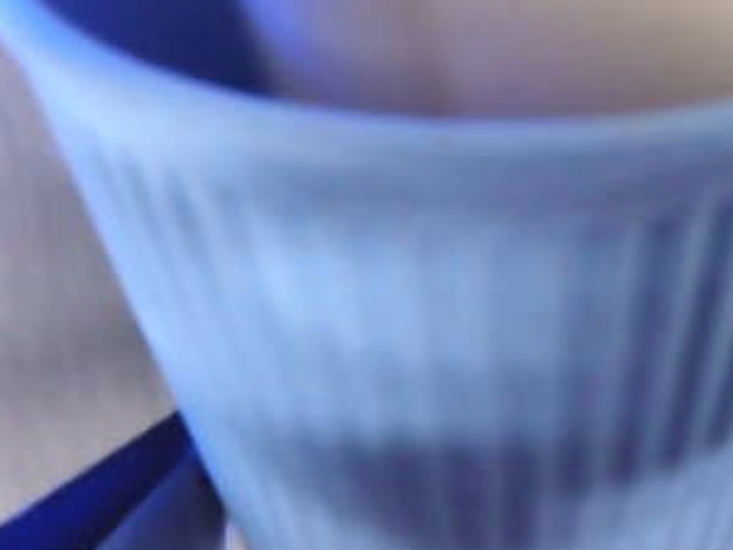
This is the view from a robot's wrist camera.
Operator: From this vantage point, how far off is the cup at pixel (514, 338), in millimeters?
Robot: 70
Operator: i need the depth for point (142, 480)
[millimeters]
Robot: 98
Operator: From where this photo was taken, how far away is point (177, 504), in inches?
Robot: 4.0
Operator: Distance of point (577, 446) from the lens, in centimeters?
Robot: 7.8
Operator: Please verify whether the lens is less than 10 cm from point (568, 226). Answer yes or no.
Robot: Yes.
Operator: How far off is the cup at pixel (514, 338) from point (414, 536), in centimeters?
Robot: 2.5
